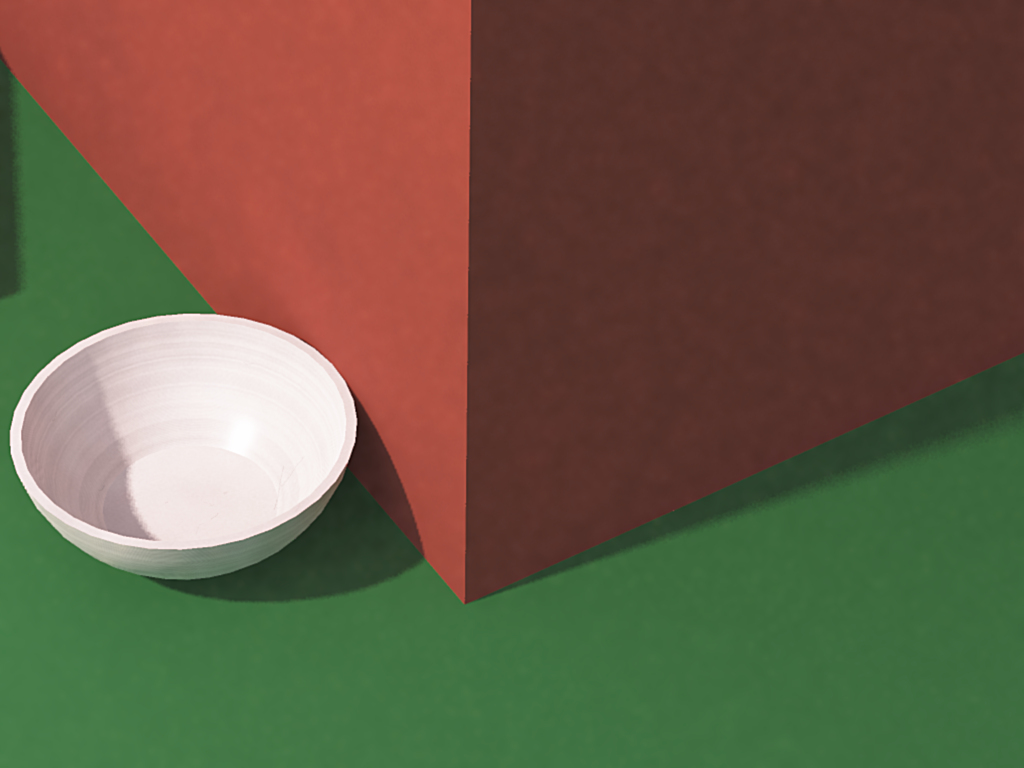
Input: If I drew a straight line from the bowl near (x=184, y=443) to pixel (x=1007, y=307), how long would it be in centimetres?
Output: roughly 25.5 cm
Input: Pixel (x=456, y=198) closer than the bowl near (x=184, y=443)? (yes/no)
Output: yes
Input: What depth would a depth sensor at the camera report for pixel (x=131, y=544) in centimetres?
Output: roughly 76.1 cm
Input: Has pixel (x=937, y=322) got more than 100 cm of space between it and the camera? (yes/no)
Output: no
Input: What depth does the camera see pixel (x=412, y=380) at in centimetres?
Output: roughly 77.0 cm
Input: Camera-to-pixel (x=88, y=23) range in centimetres?
Output: roughly 89.4 cm
Input: Can you estimate how far pixel (x=456, y=198) is from pixel (x=131, y=544) in centimetres?
Output: roughly 14.0 cm
